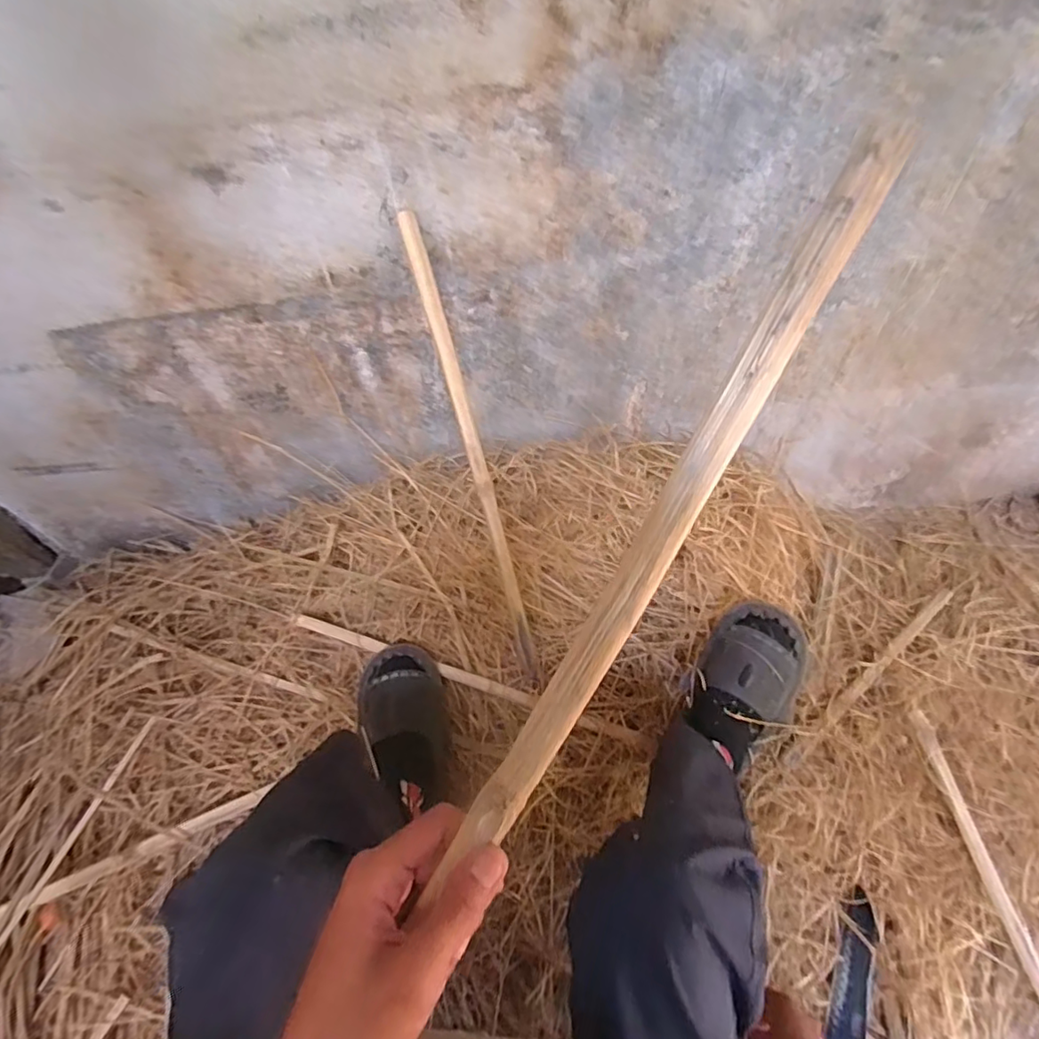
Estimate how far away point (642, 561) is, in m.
0.25
